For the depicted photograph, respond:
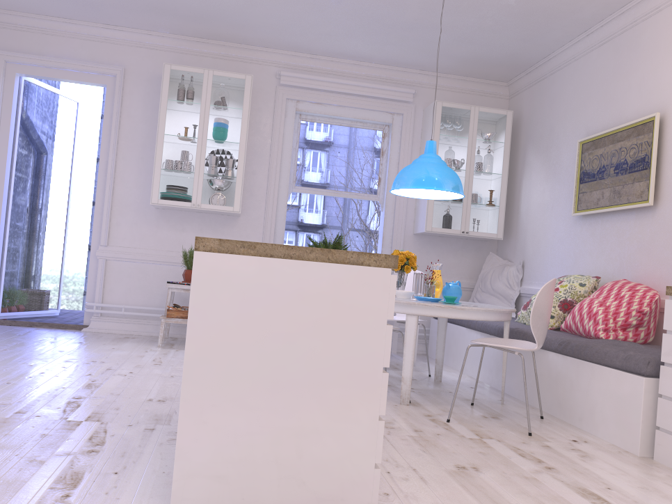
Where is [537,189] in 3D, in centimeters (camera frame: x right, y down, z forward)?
(191, -60, 585)

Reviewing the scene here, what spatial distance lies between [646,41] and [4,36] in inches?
219

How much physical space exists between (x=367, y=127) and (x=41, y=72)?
3244 mm

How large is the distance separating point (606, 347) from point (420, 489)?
1653mm

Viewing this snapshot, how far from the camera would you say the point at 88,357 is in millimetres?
4438

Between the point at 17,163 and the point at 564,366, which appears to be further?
the point at 17,163

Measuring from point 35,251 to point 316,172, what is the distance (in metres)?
3.04

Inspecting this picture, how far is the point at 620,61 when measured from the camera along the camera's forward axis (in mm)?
4726

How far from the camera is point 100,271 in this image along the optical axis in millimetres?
5908

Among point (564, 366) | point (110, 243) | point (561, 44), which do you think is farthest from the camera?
point (110, 243)

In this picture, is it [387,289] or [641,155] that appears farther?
[641,155]

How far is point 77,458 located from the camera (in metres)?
2.28

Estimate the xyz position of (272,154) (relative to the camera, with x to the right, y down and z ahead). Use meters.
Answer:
(-0.64, -0.98, 6.21)

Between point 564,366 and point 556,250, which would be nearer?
point 564,366

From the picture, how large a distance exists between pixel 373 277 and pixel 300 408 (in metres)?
0.48

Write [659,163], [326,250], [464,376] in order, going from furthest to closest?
[464,376] > [659,163] > [326,250]

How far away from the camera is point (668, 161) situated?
161 inches

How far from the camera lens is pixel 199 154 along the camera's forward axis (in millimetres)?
5711

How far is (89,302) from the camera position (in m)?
5.93

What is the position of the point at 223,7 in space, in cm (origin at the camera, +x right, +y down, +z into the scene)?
(-96, -209, 527)

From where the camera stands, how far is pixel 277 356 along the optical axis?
6.39 ft

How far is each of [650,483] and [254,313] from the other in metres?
1.88

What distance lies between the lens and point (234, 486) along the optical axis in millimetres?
1919
